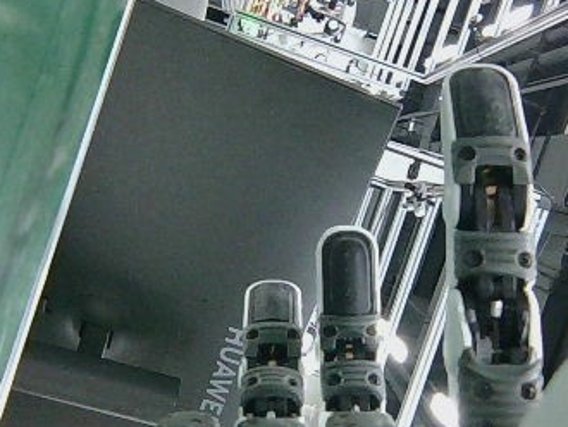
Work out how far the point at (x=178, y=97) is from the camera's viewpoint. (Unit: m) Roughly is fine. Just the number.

0.55

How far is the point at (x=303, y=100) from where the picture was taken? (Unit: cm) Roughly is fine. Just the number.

53

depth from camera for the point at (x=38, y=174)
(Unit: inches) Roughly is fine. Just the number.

8

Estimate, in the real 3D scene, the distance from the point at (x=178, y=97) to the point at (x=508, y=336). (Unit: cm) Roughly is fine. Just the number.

41

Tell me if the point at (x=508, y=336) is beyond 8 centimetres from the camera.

Yep.

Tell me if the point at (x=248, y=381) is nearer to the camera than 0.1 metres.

Nope.

